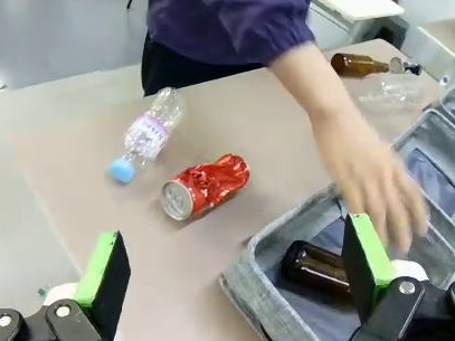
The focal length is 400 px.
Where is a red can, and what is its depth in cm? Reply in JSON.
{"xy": [204, 186], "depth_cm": 50.7}
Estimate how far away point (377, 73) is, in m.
1.008
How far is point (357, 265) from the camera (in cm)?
11.2
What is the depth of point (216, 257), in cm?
48.8
